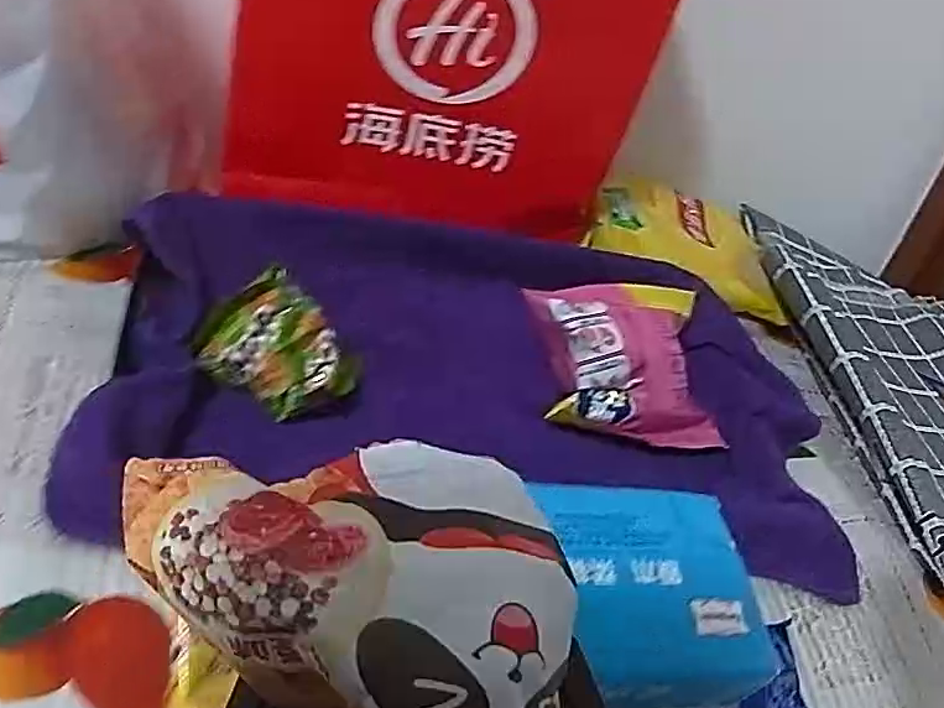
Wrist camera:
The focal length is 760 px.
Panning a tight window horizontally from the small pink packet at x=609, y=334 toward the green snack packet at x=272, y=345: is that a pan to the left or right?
Left
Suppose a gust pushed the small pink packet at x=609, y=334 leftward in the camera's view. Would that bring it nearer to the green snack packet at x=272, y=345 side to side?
Yes
